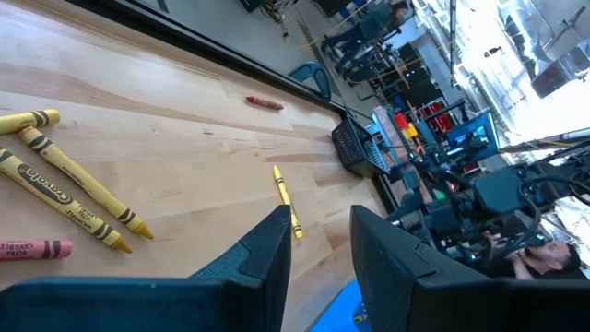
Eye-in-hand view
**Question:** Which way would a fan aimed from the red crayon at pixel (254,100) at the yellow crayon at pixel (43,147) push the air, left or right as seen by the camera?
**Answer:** left

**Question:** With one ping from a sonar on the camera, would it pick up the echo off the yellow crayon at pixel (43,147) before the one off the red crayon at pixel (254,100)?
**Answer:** yes

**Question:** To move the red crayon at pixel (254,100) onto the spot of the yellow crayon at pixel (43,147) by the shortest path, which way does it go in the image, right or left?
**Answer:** left

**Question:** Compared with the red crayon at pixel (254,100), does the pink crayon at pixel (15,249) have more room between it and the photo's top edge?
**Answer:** yes

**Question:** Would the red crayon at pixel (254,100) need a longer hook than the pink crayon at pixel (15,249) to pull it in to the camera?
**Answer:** yes

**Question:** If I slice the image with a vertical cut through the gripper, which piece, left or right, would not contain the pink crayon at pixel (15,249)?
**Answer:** right

